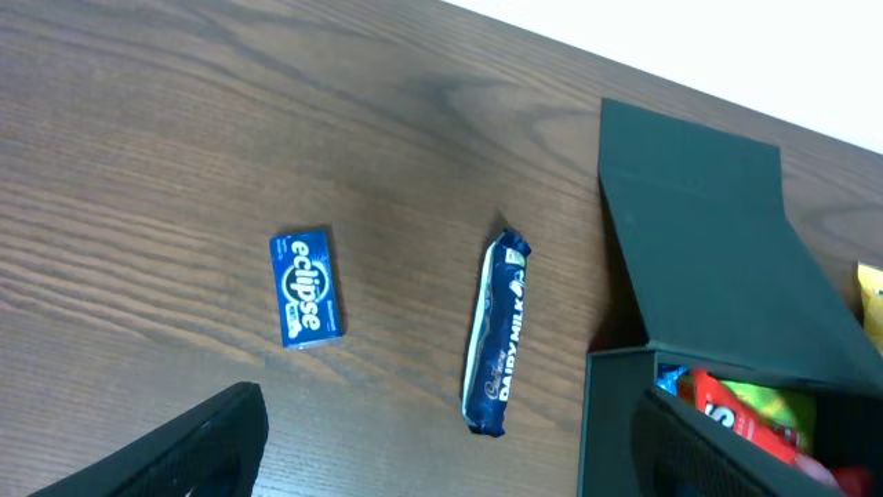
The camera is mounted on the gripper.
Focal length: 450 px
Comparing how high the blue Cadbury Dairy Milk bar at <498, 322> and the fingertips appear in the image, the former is higher.
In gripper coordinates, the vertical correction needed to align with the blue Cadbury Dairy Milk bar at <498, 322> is 11.8 centimetres down.
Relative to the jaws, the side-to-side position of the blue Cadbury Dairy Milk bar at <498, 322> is 3.9 centimetres right.
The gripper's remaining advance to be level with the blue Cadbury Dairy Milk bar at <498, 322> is 19.8 centimetres.
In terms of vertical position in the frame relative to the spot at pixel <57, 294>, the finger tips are further down.
